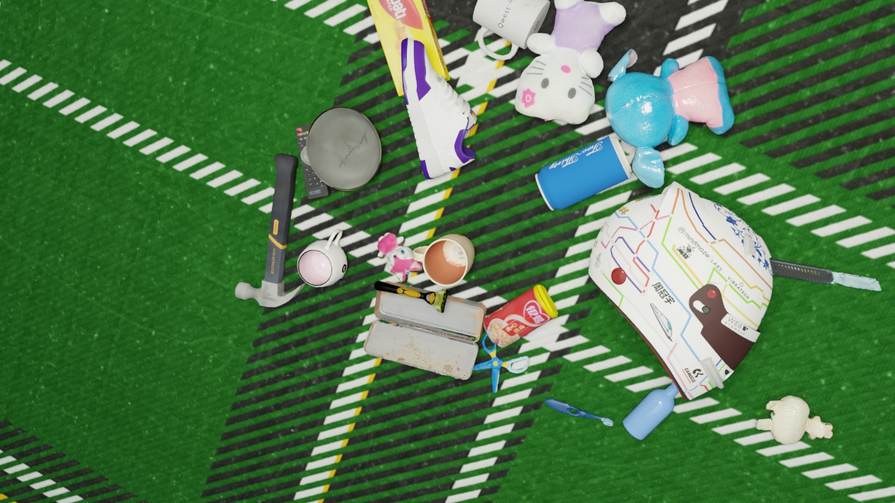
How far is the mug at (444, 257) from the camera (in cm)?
115.9
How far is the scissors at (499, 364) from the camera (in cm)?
122.7
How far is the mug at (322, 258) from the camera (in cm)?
123.4
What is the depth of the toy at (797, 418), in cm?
109.2
